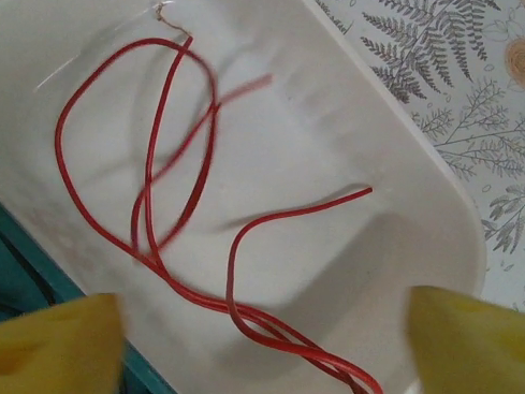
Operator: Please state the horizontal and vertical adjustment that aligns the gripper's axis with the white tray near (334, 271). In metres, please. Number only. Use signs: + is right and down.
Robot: [+0.045, +0.098]
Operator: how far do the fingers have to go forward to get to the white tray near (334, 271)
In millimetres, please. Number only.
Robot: 126
